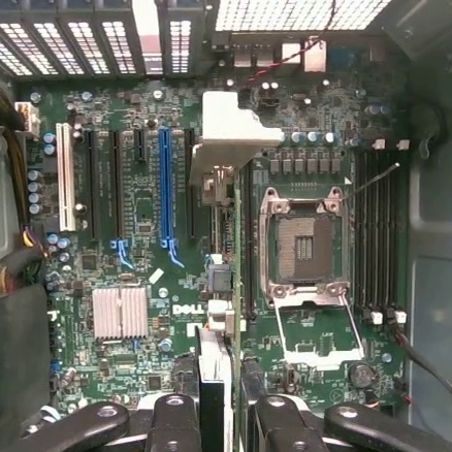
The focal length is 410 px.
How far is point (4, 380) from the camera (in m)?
0.243
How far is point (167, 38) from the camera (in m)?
0.263
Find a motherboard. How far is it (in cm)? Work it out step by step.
Position in the image: (143, 248)
Edges: (45, 235), (404, 228)
Apparent size = sqrt((404 - 45)**2 + (235 - 228)**2) = 359 px
Physical size ~ 30.5 cm
Depth = focal length * physical size / apparent size = 410 * 30.5 / 359 = 34.8 cm
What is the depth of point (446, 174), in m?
0.304
